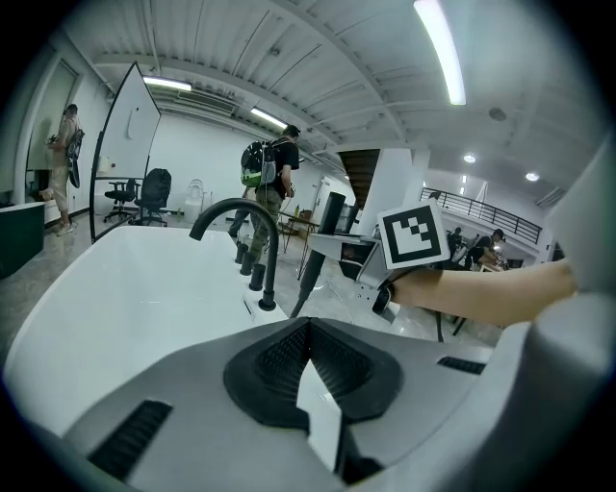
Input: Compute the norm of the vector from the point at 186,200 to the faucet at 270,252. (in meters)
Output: 3.84
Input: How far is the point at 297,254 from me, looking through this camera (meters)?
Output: 2.91
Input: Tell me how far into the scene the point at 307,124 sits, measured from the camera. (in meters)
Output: 2.73
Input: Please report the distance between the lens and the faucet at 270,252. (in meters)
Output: 0.39
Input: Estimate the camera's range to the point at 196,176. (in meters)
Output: 3.08
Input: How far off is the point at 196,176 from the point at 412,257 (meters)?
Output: 4.59
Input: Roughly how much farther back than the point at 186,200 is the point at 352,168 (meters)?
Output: 1.23
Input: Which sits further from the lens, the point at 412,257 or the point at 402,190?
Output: point at 402,190
